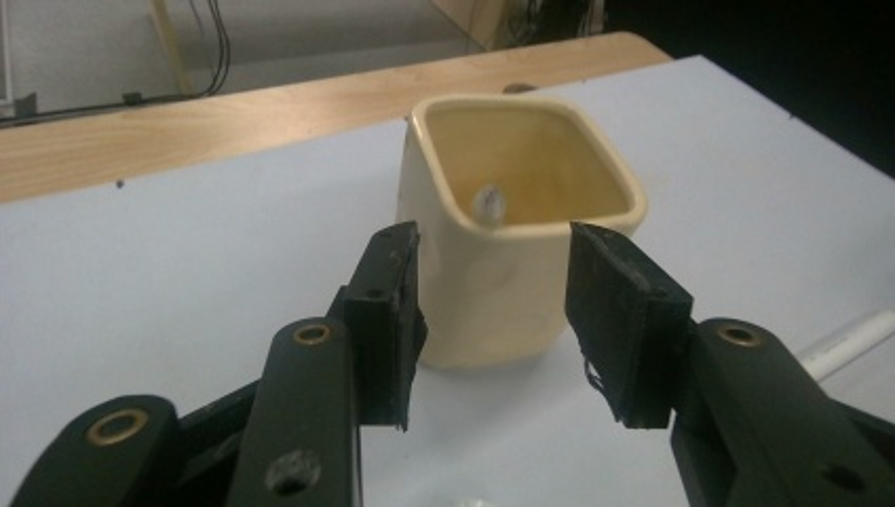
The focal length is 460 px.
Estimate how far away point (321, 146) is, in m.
0.328
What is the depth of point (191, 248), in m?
0.256
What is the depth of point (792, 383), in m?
0.060
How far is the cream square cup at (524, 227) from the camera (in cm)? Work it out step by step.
Physical size ≈ 12.1 cm
Opposite edges: (501, 95), (546, 347)
Apparent size = √((546 - 501)² + (347 - 95)²) = 256 px
Depth = focal length × physical size / apparent size = 460 × 12.1 / 256 = 21.7 cm
